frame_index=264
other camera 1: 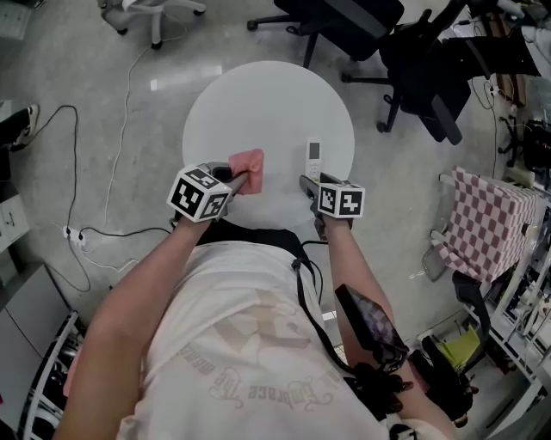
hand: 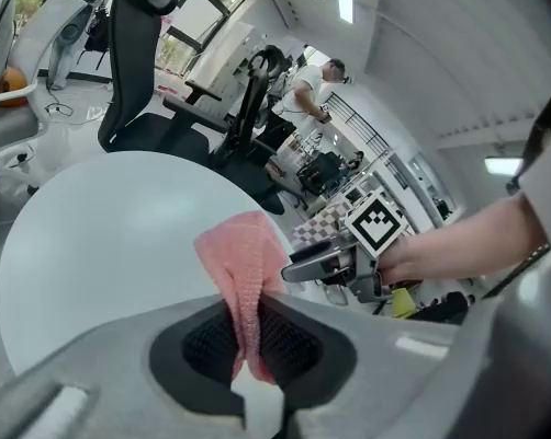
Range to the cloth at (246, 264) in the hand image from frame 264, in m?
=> 0.096
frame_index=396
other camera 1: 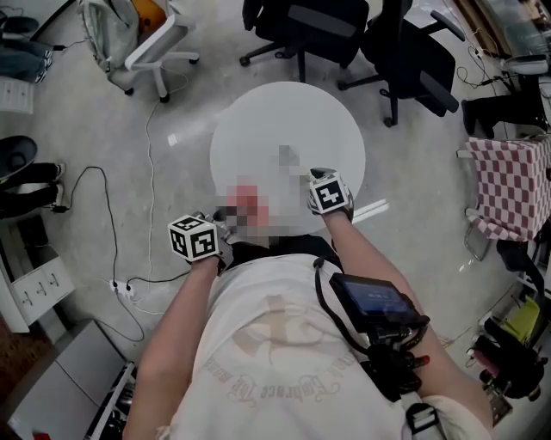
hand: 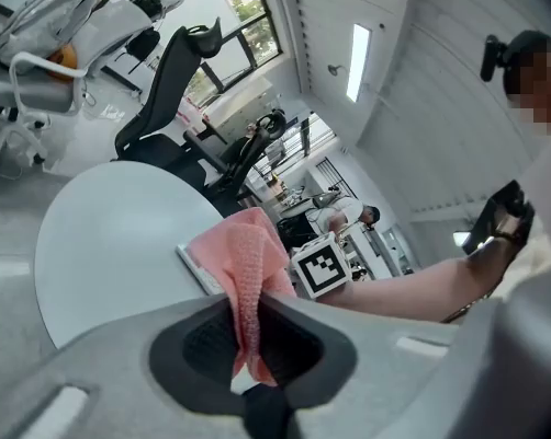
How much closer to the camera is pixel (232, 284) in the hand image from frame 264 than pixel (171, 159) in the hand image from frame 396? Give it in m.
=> 0.725
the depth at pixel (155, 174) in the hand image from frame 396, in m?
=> 0.316
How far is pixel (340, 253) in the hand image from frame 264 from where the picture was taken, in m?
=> 0.236
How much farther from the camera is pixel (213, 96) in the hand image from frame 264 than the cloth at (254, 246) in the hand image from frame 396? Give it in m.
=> 0.735
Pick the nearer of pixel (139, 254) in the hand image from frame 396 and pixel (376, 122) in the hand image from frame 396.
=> pixel (139, 254) in the hand image from frame 396
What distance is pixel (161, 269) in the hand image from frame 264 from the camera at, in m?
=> 0.170
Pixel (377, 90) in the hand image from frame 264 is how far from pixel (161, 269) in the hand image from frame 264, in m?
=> 4.411
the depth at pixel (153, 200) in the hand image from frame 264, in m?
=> 0.214
